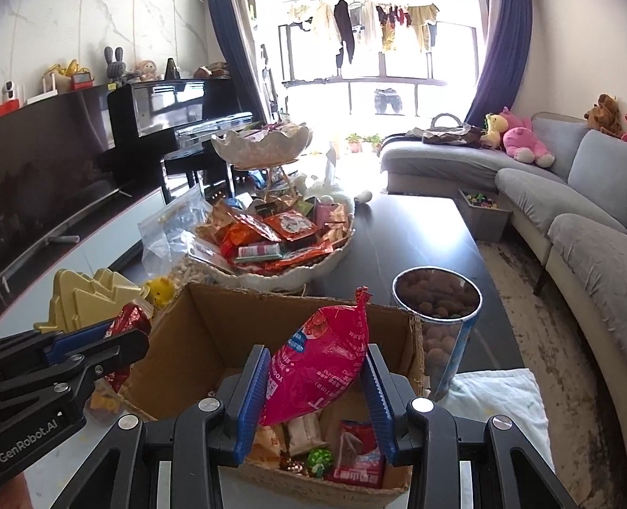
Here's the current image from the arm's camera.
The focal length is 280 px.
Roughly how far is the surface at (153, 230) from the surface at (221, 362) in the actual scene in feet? 0.9 ft
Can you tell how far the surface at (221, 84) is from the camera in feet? 7.1 ft
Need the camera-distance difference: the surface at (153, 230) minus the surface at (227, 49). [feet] -5.2 ft
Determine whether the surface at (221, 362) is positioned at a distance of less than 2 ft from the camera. yes
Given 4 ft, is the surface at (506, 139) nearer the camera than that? no
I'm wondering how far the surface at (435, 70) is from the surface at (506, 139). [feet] 5.9 ft
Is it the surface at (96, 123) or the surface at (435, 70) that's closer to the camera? the surface at (96, 123)
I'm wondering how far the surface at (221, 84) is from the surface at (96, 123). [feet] 4.2 ft
